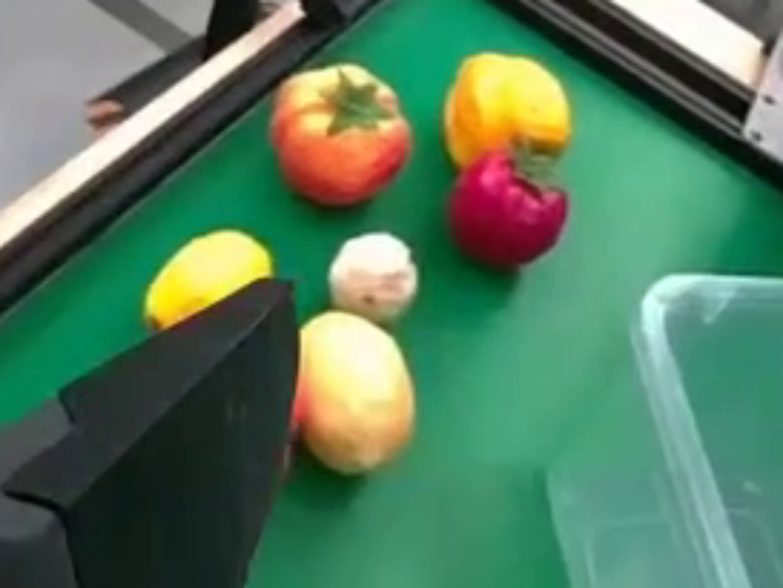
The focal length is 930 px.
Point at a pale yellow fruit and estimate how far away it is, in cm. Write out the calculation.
Position in the image: (354, 371)
Opposite edges: (357, 316), (357, 474)
Size in pixels = 474 - 316 = 158 px
Real size ~ 7.2 cm
Depth = focal length * real size / size in pixels = 930 * 7.2 / 158 = 42.4 cm
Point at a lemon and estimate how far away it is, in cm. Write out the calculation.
Position in the image: (222, 262)
Opposite edges: (146, 301), (258, 243)
Size in pixels = sqrt((258 - 146)**2 + (301 - 243)**2) = 126 px
Real size ~ 5.9 cm
Depth = focal length * real size / size in pixels = 930 * 5.9 / 126 = 43.5 cm
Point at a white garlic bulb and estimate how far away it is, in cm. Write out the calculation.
Position in the image: (374, 268)
Opposite edges: (331, 278), (417, 278)
Size in pixels = 417 - 331 = 86 px
Real size ~ 4.4 cm
Depth = focal length * real size / size in pixels = 930 * 4.4 / 86 = 47.6 cm
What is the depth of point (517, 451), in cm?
48.6
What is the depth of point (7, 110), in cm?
152.8
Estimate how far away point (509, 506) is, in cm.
46.5
